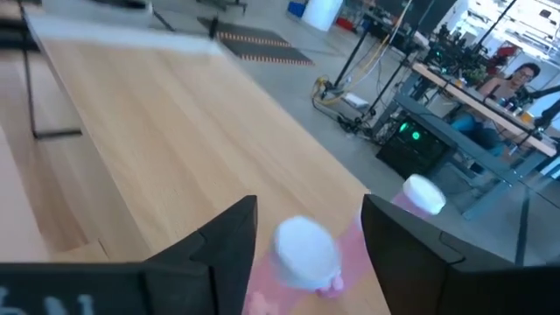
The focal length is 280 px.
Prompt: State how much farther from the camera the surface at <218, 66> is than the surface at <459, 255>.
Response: Around 30 cm

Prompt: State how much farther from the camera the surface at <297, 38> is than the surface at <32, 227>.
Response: Around 387 cm

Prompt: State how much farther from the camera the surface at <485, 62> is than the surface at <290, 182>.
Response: Around 246 cm

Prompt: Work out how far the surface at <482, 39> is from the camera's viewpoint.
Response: Around 269 cm

